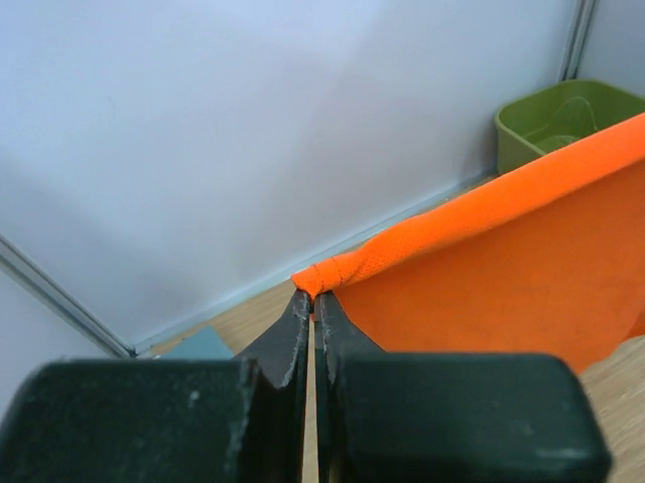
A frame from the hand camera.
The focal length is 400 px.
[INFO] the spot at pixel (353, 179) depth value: 86cm
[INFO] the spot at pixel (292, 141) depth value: 74cm
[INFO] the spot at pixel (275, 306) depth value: 86cm
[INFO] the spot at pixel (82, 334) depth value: 75cm
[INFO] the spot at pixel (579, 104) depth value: 94cm
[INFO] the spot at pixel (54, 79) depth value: 53cm
